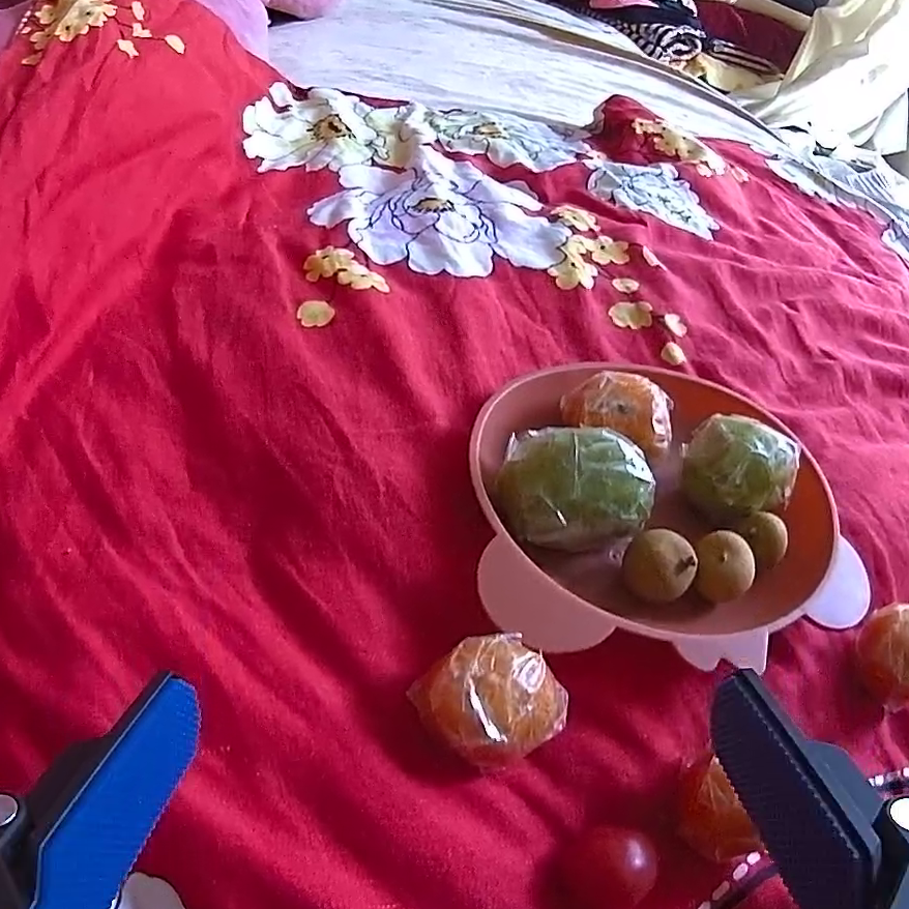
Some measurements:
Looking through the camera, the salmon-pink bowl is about 7.6 inches away.
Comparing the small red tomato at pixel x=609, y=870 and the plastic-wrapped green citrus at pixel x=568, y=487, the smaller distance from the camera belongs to the small red tomato.
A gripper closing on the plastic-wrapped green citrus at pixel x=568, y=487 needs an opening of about 2.2 inches.
